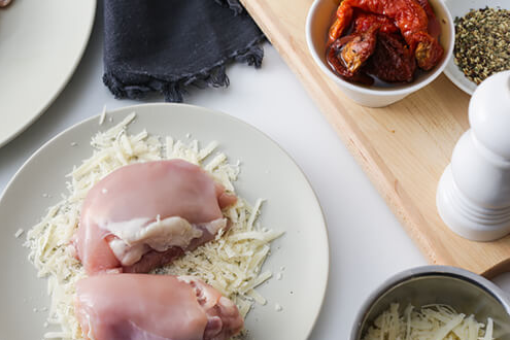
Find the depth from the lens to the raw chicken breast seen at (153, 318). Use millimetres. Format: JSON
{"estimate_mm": 598}

